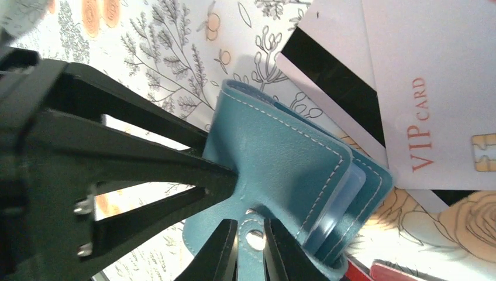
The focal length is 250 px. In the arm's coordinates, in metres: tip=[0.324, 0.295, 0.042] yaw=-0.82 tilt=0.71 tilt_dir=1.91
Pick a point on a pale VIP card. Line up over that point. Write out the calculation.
Pale VIP card: pixel (433, 36)
Where the gripper would land: (278, 216)
Gap right in the picture ≈ 0.047 m
Gap up in the picture ≈ 0.068 m
Picture right, in the arm's axes = (cos(yaw), sin(yaw)) = (cos(-0.82), sin(-0.82)) = (0.682, -0.731)
Picture up, in the arm's axes = (-sin(yaw), cos(yaw)) = (0.731, 0.682)
Move = gap right · picture right + gap up · picture up = 0.047 · (0.682, -0.731) + 0.068 · (0.731, 0.682) = (0.082, 0.012) m
Target = tip + move = (0.324, 0.295) + (0.082, 0.012) = (0.406, 0.307) m
Distance to move = √(0.082² + 0.012²) = 0.083 m
Lined up already (within 0.02 m)? 0.083 ≥ 0.02, so no
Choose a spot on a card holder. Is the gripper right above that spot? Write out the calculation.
Card holder: pixel (300, 169)
Where the gripper would land: (278, 216)
Gap right in the picture ≈ 0.011 m
Gap up in the picture ≈ 0.023 m
Picture right, in the arm's axes = (cos(yaw), sin(yaw)) = (cos(-0.82), sin(-0.82)) = (0.682, -0.731)
Picture up, in the arm's axes = (-sin(yaw), cos(yaw)) = (0.731, 0.682)
Move = gap right · picture right + gap up · picture up = 0.011 · (0.682, -0.731) + 0.023 · (0.731, 0.682) = (0.024, 0.008) m
Target = tip + move = (0.324, 0.295) + (0.024, 0.008) = (0.348, 0.303) m
Distance to move = √(0.024² + 0.008²) = 0.025 m
Lined up (within 0.02 m)? 0.025 ≥ 0.02, so no
